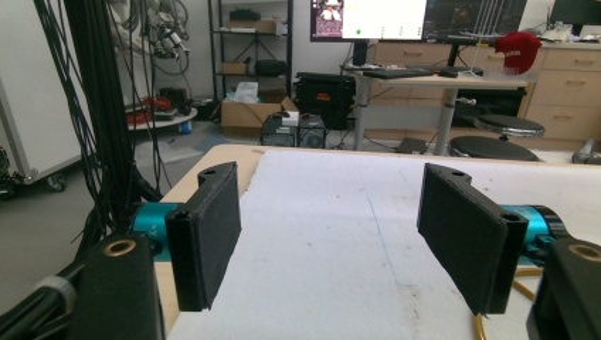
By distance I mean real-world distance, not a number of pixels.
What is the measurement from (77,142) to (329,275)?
2.18 m

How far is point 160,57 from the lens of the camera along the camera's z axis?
252.4cm

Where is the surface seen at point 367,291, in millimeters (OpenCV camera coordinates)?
(46, 82, 209)

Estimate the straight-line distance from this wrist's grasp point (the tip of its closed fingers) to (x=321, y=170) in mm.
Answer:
283

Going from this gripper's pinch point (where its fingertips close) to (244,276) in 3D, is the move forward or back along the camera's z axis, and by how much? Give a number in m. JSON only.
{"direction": "forward", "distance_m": 0.105}

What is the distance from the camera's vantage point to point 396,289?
0.690ft

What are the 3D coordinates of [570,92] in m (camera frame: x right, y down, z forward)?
(2.188, -0.628, 2.476)

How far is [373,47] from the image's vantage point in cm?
249.3

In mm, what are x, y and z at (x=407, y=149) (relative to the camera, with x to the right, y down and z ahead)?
(862, -167, 2484)

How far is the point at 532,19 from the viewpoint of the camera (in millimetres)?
2634

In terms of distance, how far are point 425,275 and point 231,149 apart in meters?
0.36

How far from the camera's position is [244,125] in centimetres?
259.1

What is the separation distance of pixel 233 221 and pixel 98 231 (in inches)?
44.51

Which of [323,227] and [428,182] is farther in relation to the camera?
[323,227]

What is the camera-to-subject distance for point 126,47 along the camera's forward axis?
2.29 meters

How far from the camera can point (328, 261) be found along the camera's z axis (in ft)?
0.78

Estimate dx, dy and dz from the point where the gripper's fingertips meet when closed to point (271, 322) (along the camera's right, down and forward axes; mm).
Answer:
(-27, 84, 70)

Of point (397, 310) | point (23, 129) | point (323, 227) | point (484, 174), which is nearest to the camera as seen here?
point (397, 310)

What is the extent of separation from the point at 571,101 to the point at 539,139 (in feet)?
1.20

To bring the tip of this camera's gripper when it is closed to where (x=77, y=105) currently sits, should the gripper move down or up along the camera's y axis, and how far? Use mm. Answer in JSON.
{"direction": "up", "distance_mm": 190}

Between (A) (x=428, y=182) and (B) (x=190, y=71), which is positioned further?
(B) (x=190, y=71)

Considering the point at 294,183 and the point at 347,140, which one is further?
the point at 347,140

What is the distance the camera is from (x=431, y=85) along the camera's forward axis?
4.795 ft

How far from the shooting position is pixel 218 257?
87 mm

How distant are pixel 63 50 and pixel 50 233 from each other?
977mm

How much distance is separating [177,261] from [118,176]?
120.4 centimetres

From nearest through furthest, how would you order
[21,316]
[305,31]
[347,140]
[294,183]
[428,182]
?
[21,316] → [428,182] → [294,183] → [347,140] → [305,31]
